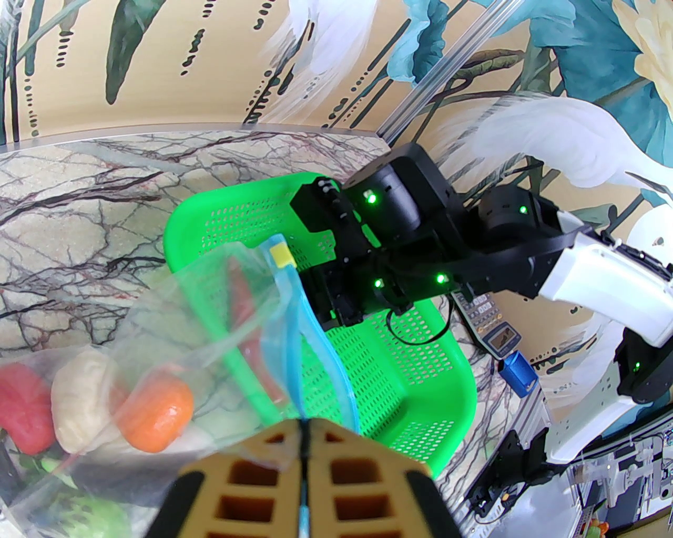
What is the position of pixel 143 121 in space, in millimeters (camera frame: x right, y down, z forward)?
(-253, -215, 474)

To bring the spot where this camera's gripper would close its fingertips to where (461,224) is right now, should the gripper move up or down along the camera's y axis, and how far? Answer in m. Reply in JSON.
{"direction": "up", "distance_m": 0.070}

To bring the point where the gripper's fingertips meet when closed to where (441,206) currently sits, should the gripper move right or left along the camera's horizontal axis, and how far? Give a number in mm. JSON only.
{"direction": "right", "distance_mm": 98}

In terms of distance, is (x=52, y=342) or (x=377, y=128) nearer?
(x=52, y=342)

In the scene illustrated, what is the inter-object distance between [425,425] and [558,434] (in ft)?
0.71

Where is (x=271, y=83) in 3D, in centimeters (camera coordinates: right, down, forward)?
(-5.9, -30.1, 54.5)

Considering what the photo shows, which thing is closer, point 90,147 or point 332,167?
point 90,147

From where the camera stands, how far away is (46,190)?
0.33m

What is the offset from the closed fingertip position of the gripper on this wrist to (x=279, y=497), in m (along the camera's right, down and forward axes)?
(0.000, 0.000, -0.036)

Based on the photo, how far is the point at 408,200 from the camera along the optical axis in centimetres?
23.6

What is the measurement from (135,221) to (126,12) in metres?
0.27

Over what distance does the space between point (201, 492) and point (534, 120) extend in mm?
810

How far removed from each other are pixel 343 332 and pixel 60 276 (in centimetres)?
34.8

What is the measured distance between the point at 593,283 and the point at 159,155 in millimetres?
524

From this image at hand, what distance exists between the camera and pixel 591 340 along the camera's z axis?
0.56 metres

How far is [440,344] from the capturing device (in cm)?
40.4

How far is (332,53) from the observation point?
0.54 metres

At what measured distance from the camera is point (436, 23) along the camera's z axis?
0.55 m

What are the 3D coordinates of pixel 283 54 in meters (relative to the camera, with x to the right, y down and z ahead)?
(-0.036, -0.330, 0.495)

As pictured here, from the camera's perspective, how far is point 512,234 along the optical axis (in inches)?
8.17

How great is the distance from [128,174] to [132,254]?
12.1cm

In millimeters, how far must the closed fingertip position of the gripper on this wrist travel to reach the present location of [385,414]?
374

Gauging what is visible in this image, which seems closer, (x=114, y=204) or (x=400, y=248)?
(x=400, y=248)

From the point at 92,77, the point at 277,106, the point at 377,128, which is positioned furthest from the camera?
the point at 377,128

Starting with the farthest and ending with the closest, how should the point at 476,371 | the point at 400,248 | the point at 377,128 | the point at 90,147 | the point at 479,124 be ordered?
1. the point at 377,128
2. the point at 479,124
3. the point at 476,371
4. the point at 90,147
5. the point at 400,248

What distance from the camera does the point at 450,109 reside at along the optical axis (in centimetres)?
73.2

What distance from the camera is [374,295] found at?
303mm
